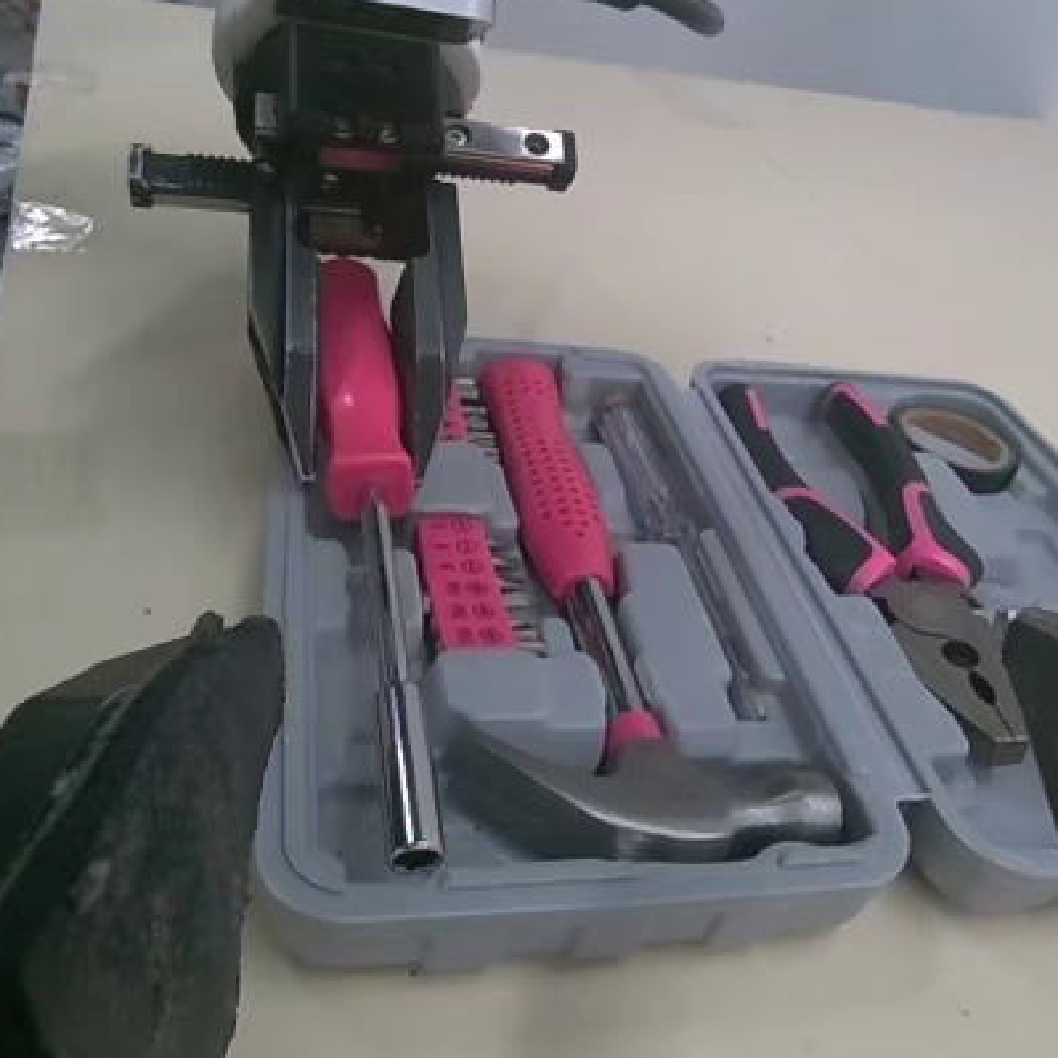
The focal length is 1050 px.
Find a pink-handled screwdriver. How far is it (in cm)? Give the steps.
Pixel: (566, 539)
Edges: (533, 569), (612, 547)
Apparent size = √((612 - 533)² + (569 - 547)²) = 82 px
Actual size ≈ 2.0 cm
Distance = focal length · actual size / apparent size = 1050 · 2.0 / 82 = 25.6 cm
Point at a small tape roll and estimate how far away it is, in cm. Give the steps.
Pixel: (974, 446)
Edges: (912, 403), (1011, 479)
Apparent size = √((1011 - 912)² + (479 - 403)²) = 125 px
Actual size ≈ 4.3 cm
Distance = focal length · actual size / apparent size = 1050 · 4.3 / 125 = 36.1 cm
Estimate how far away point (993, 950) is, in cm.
20.1
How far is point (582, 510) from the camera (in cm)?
25.9
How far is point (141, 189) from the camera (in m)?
0.24
